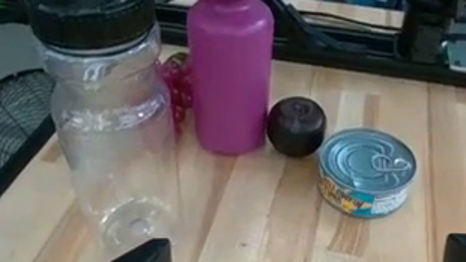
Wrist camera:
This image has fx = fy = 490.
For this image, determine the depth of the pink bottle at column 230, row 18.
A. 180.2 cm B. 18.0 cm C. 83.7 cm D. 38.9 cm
D.
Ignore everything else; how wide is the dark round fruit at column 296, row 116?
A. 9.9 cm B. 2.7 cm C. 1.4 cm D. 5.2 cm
D.
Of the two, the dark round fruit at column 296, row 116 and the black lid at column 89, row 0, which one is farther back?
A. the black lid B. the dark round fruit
B.
